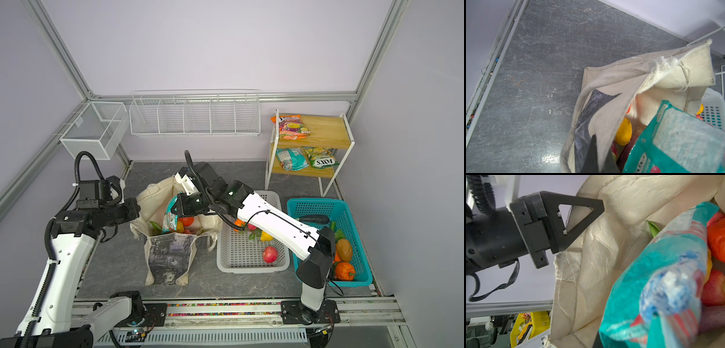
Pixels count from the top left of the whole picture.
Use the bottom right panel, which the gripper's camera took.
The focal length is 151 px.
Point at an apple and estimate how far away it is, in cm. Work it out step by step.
Position in the image: (715, 291)
Endpoints: (713, 305), (722, 273)
Apparent size = sqrt((722 - 713)**2 + (305 - 273)**2) = 33 px
Physical size ~ 5.2 cm
Depth = focal length * physical size / apparent size = 151 * 5.2 / 33 = 23.8 cm
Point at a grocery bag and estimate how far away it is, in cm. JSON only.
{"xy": [623, 236], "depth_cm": 26.2}
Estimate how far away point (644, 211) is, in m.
0.24
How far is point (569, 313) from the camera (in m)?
0.18
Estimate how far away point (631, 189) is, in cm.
20.1
